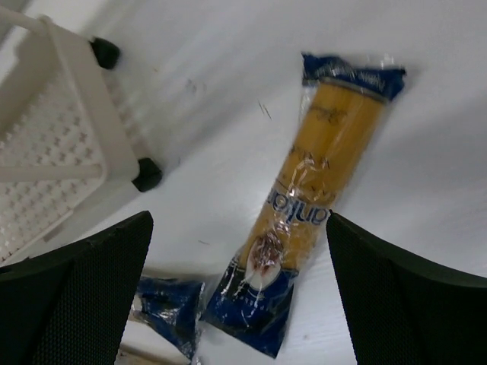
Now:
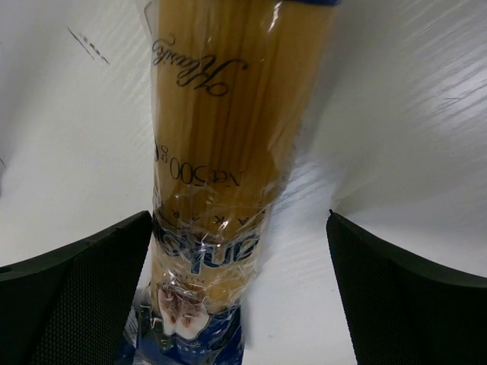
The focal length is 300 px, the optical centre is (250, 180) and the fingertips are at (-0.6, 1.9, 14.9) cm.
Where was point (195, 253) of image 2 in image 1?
[293, 207]
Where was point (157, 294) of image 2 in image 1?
[250, 248]
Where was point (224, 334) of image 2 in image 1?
[280, 303]
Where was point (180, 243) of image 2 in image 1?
[287, 200]
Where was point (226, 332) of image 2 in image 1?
[281, 302]
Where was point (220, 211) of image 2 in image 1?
[315, 182]
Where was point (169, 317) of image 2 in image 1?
[252, 266]
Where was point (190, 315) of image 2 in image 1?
[269, 263]
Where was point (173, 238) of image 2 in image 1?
[283, 197]
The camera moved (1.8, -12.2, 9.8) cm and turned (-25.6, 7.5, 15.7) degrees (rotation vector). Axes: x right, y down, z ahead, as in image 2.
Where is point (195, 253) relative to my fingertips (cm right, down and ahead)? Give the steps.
In image 1: (293, 207)
Lens distortion: small
Corrected for the turn = (293, 207) rotated by (25.6, -7.5, -15.7) degrees = (242, 62)
Shift in y = 62 - 253 = -191 px
Pixels from centre = 62 - 180 = -118 px
Depth = (focal length * move down - pixels from centre * move ahead) / shift = (300 * (-12.2) - (-118) * 9.8) / (-191) = (-3660 - (-1156.4)) / (-191) = -2503.6 / (-191) = 13.1 cm
Right of the camera = (x - centre x) * depth / focal length = (195 - 250) * 13.1 / 300 = -2.4 cm
Down from the camera = (y - centre y) * depth / focal length = (253 - 180) * 13.1 / 300 = 3.2 cm
From the fingertips = (right, down, depth) - fingertips = (-2.4, 3.2, 13.1) - (-0.6, 1.9, 14.9) = (-1.8, 1.3, -1.8) cm
If I closed now, would that point be between the fingertips? yes
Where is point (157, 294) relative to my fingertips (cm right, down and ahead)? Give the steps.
In image 1: (250, 248)
Lens distortion: small
Corrected for the turn = (250, 248) rotated by (25.6, -7.5, -15.7) degrees = (210, 116)
Shift in y = 116 - 294 = -178 px
Pixels from centre = 116 - 180 = -64 px
Depth = (focal length * move down - pixels from centre * move ahead) / shift = (300 * (-12.2) - (-64) * 9.8) / (-178) = (-3660 - (-627.2)) / (-178) = -3032.8 / (-178) = 17.0 cm
Right of the camera = (x - centre x) * depth / focal length = (157 - 250) * 17.0 / 300 = -5.3 cm
Down from the camera = (y - centre y) * depth / focal length = (294 - 180) * 17.0 / 300 = 6.5 cm
From the fingertips = (right, down, depth) - fingertips = (-5.3, 6.5, 17.0) - (-0.6, 1.9, 14.9) = (-4.7, 4.6, 2.1) cm
If I closed now, would that point be between the fingertips? no
